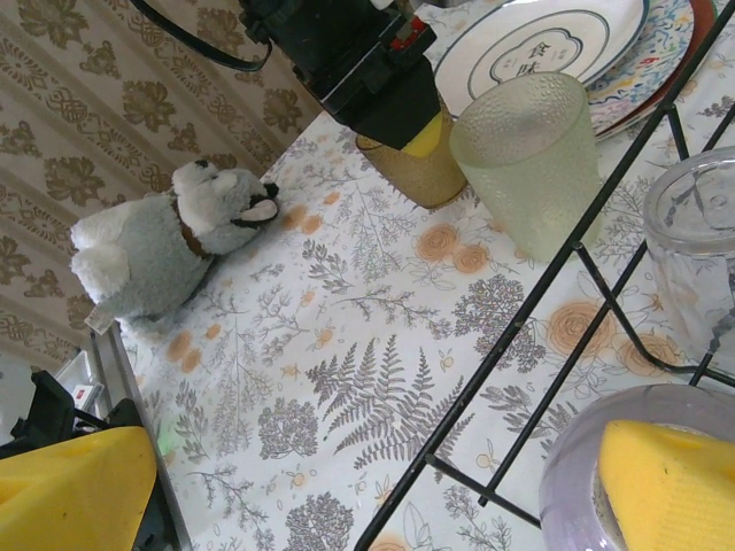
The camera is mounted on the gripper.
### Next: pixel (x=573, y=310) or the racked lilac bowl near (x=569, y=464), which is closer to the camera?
the racked lilac bowl near (x=569, y=464)

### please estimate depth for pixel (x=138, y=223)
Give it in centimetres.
50.8cm

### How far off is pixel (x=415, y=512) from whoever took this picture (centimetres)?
27.9cm

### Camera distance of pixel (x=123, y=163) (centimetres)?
61.5cm

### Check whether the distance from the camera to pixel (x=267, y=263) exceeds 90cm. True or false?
false

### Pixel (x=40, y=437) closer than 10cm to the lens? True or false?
false

